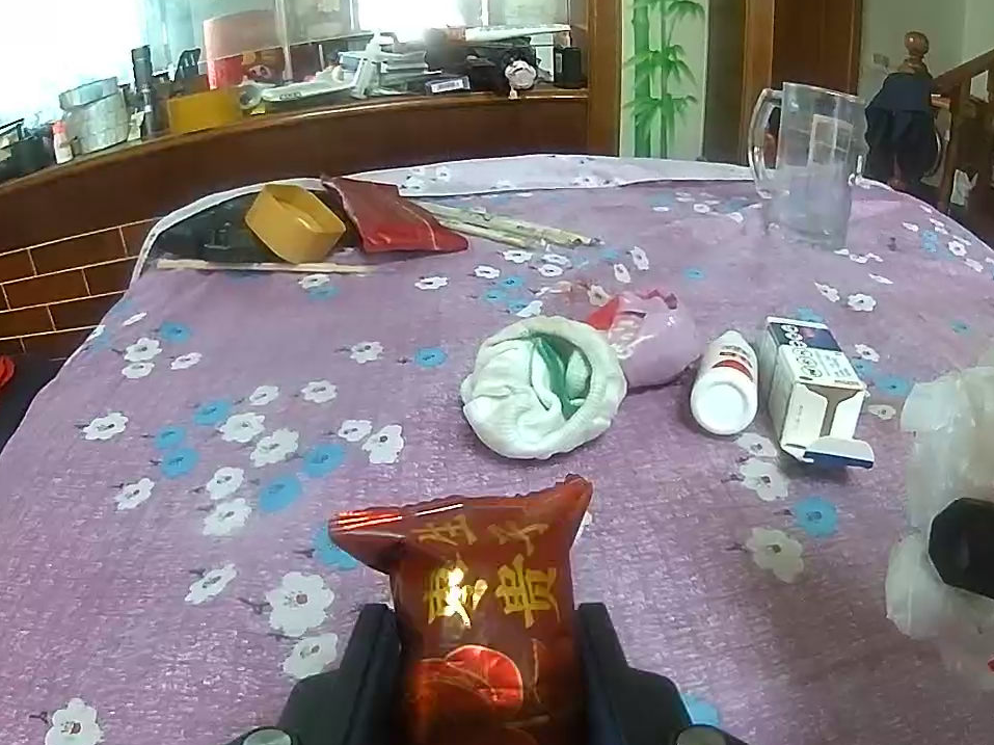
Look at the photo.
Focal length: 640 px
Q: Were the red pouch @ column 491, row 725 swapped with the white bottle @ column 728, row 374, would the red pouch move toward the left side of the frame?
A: no
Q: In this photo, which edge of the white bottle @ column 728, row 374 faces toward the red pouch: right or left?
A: left
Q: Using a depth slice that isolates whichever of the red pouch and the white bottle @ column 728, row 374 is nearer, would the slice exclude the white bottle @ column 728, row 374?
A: yes
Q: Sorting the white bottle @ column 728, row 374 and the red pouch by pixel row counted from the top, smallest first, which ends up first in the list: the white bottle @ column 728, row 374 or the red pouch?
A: the white bottle
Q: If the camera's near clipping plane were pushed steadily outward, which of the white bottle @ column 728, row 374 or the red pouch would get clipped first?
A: the red pouch
